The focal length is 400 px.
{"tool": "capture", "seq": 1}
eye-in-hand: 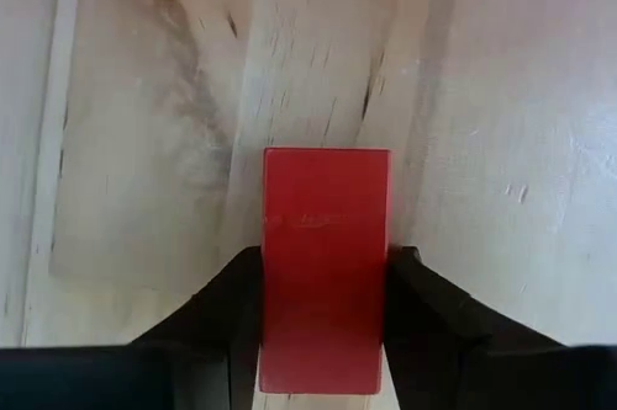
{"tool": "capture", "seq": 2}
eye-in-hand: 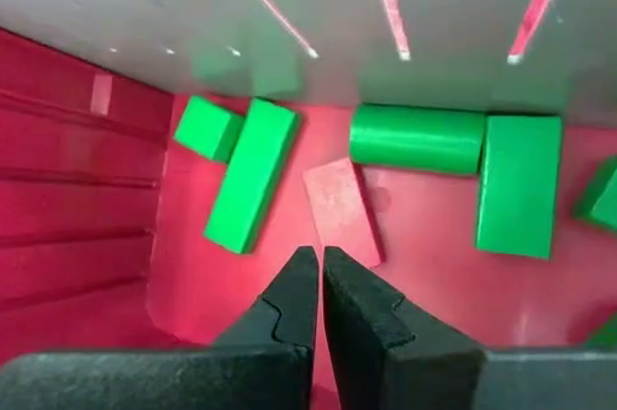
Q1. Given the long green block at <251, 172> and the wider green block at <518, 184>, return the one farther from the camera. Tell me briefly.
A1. Probably the long green block.

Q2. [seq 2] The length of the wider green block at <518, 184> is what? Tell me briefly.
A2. Probably 63 mm.

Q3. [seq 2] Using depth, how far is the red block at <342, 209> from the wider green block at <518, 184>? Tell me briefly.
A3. Estimated: 87 mm.

